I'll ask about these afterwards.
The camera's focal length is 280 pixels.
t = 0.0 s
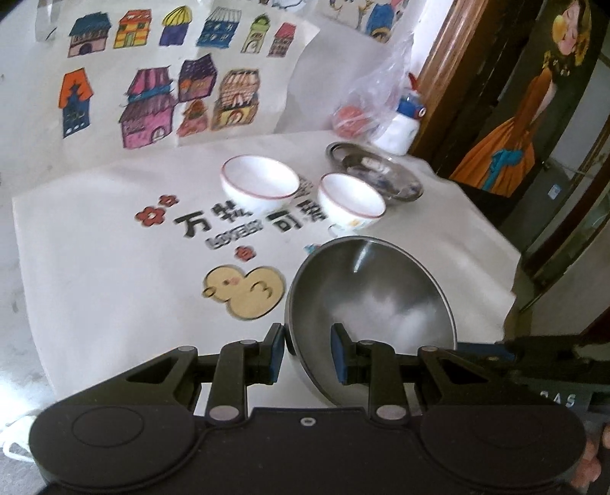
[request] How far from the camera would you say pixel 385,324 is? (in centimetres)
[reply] 19.2 centimetres
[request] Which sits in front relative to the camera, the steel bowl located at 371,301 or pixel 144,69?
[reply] the steel bowl located at 371,301
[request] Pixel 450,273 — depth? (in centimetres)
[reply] 35.5 centimetres
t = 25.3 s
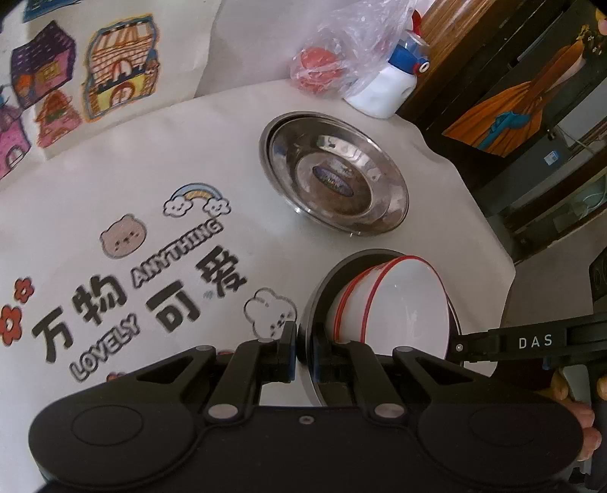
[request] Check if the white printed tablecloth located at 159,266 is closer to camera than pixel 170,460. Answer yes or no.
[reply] no
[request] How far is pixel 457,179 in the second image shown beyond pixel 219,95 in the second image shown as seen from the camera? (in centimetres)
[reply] 14.0 centimetres
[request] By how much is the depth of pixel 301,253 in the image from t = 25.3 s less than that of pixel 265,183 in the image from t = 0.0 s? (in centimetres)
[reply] 7.6 centimetres
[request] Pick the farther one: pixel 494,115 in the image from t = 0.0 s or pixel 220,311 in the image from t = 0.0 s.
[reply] pixel 494,115 in the image from t = 0.0 s
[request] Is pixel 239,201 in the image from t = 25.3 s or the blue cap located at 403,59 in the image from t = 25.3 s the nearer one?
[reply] pixel 239,201 in the image from t = 25.3 s
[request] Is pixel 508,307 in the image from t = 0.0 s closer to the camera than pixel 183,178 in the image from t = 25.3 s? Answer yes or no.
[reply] no
